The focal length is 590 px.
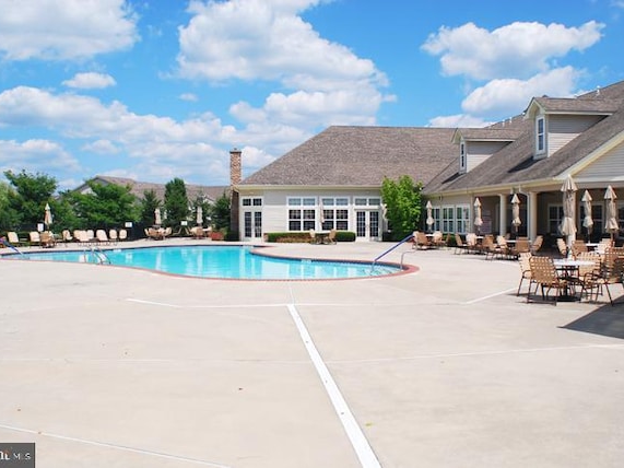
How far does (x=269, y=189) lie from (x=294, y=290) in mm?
24552

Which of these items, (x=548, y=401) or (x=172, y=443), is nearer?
(x=172, y=443)

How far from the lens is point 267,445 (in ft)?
14.7

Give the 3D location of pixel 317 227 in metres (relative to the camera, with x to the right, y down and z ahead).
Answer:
(0.35, -0.39, 38.16)

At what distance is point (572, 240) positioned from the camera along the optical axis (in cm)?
1909

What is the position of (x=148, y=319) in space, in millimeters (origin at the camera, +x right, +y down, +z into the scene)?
(-2788, 1459, 9987)

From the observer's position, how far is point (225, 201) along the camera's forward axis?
43.0 metres

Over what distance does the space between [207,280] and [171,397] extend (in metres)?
10.2

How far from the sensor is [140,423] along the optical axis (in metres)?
4.94

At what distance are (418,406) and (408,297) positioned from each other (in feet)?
23.5

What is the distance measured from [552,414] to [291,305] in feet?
22.4

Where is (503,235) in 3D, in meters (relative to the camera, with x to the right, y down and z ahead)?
(8.62, 0.07, 26.54)

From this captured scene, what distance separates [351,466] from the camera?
413cm

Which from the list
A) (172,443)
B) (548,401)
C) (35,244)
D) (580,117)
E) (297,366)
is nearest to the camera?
(172,443)

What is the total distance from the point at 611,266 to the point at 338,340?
725 centimetres

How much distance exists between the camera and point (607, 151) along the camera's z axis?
21.0 meters

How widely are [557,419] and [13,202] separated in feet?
140

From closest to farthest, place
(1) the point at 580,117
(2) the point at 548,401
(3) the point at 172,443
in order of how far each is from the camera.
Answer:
(3) the point at 172,443 → (2) the point at 548,401 → (1) the point at 580,117

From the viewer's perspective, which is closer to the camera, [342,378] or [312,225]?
[342,378]

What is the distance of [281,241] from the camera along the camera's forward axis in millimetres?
36929

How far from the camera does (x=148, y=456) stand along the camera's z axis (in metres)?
4.26

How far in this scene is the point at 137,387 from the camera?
600 centimetres

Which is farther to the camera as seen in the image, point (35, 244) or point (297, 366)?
point (35, 244)
